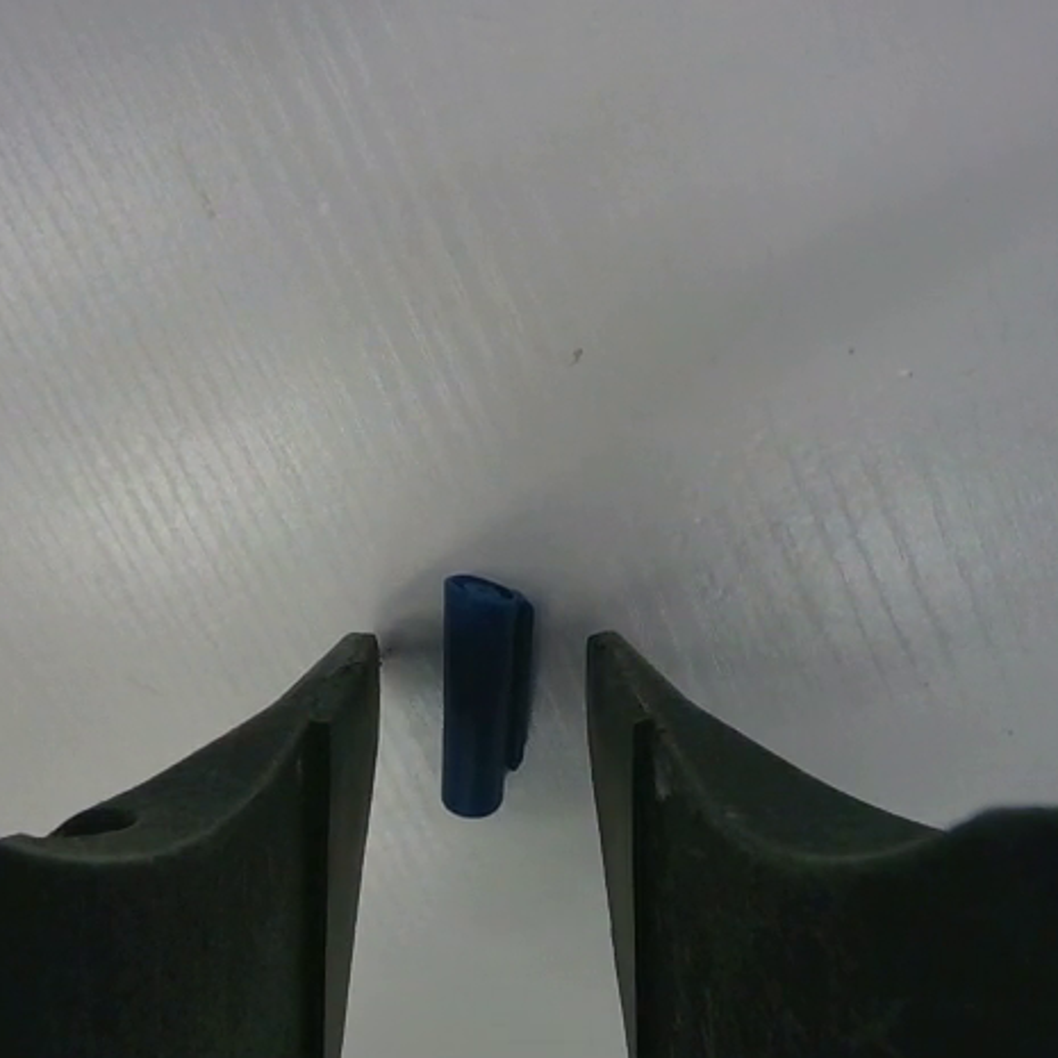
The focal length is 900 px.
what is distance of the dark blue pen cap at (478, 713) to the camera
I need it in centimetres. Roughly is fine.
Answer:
About 15 cm.
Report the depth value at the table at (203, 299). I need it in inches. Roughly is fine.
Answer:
Looks like 5 in.
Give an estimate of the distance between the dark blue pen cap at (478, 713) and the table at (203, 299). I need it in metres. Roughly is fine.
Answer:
I get 0.08 m.
